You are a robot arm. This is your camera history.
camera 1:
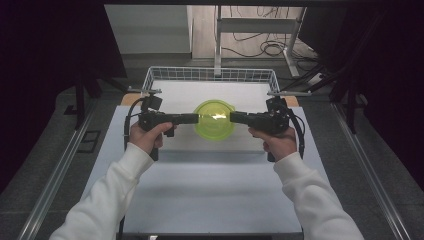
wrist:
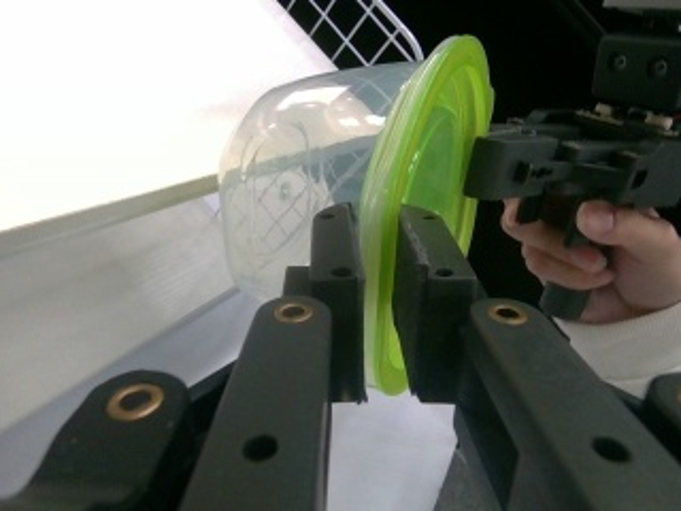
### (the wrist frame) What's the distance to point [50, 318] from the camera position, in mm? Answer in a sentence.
That's 294 millimetres.

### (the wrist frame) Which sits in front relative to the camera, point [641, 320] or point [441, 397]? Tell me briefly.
point [441, 397]

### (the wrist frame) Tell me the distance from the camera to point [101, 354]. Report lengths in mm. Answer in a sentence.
It's about 301 millimetres away.

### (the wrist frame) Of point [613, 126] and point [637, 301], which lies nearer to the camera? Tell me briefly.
Point [613, 126], by the look of it.

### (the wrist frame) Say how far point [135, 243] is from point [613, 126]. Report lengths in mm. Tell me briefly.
Roughly 333 millimetres in a straight line.

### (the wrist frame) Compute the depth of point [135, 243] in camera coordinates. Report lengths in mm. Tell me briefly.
Somewhere near 367 millimetres.

